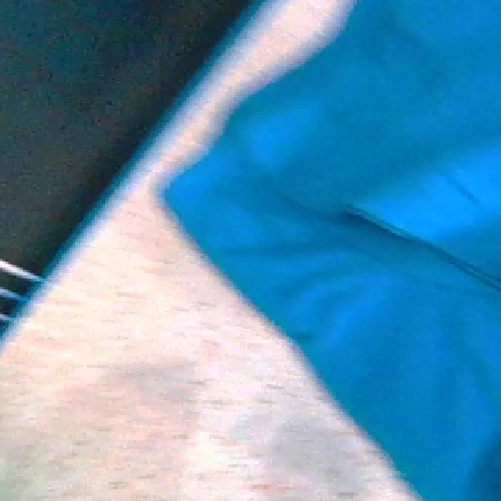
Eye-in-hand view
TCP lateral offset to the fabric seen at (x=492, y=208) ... Right by 8.6 cm.
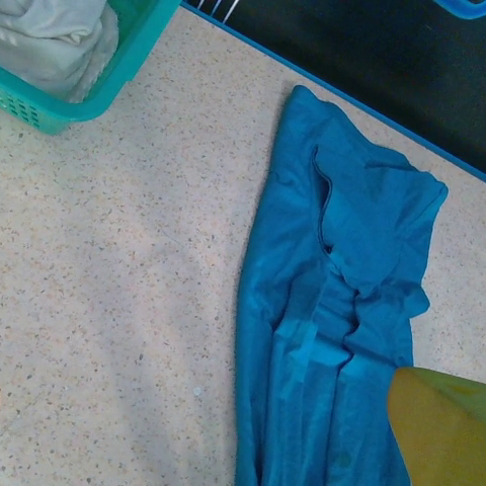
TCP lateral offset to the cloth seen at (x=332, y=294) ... Right by 16.0 cm.
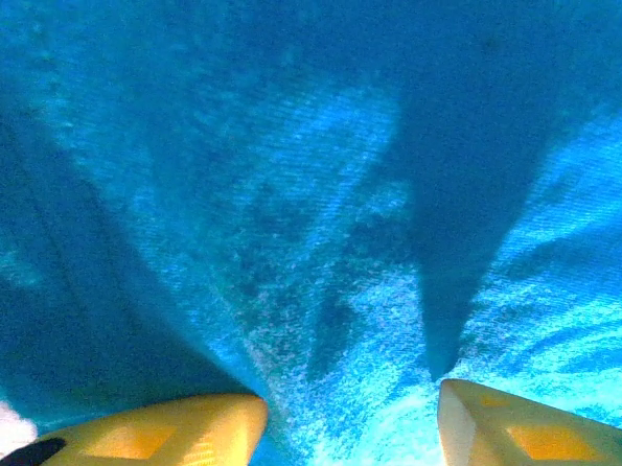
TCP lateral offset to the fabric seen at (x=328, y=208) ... Left by 0.2 cm.
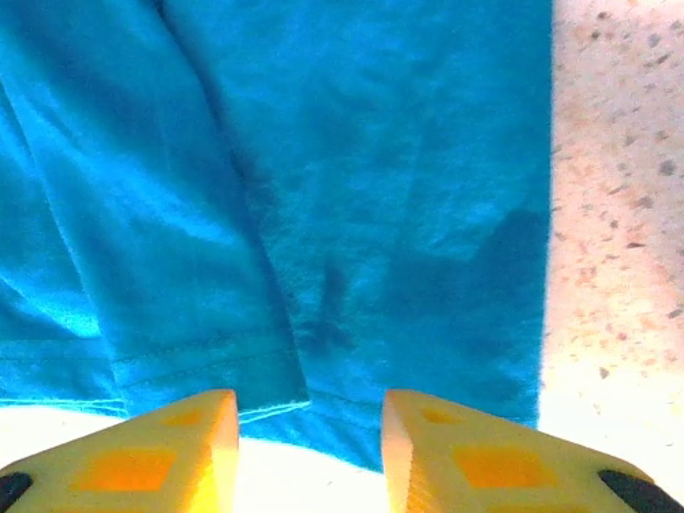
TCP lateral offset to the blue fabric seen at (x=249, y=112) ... Left by 1.8 cm.
